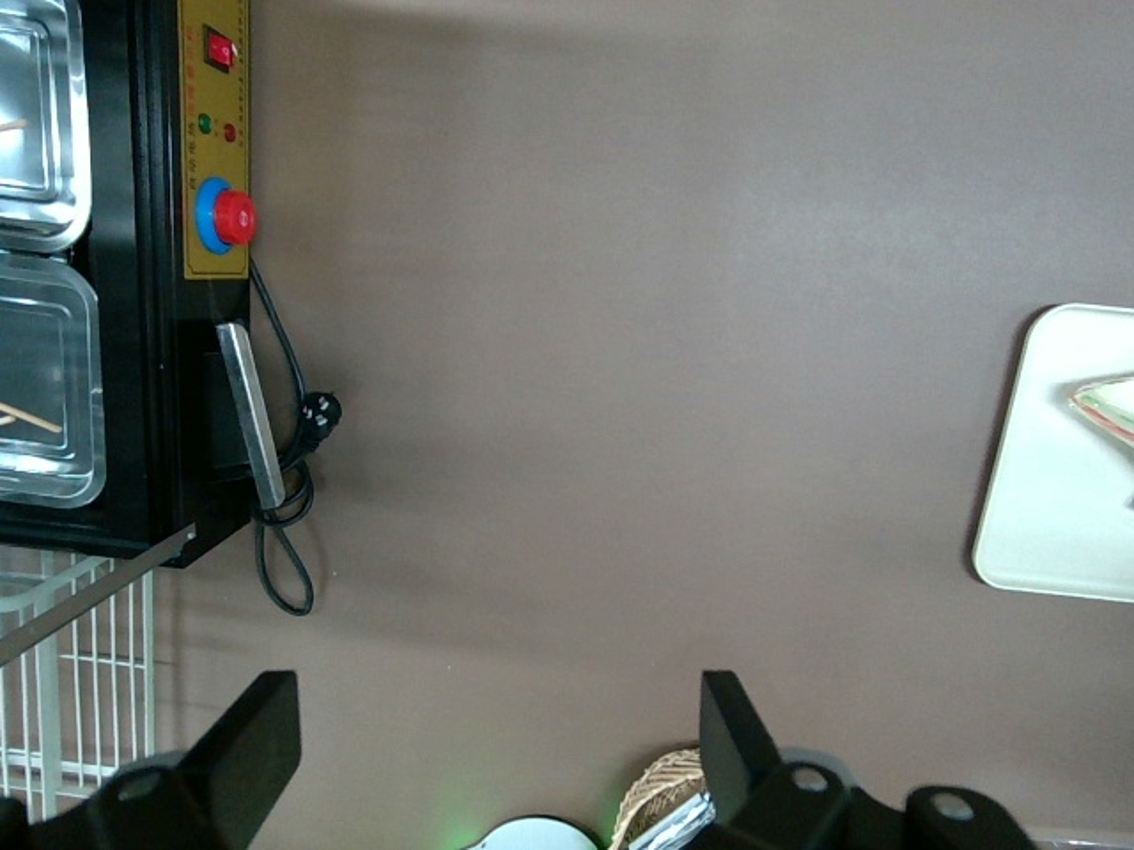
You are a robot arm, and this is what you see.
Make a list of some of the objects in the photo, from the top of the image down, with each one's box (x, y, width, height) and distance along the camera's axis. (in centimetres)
1. black machine: [0, 0, 255, 565]; 47.0 cm
2. clear plastic tray: [0, 253, 105, 255]; 49.4 cm
3. white tray: [973, 305, 161, 297]; 59.9 cm
4. white wire basket: [0, 549, 154, 273]; 70.2 cm
5. black machine: [0, 671, 1035, 179]; 10.4 cm
6. wicker basket: [610, 749, 95, 101]; 64.0 cm

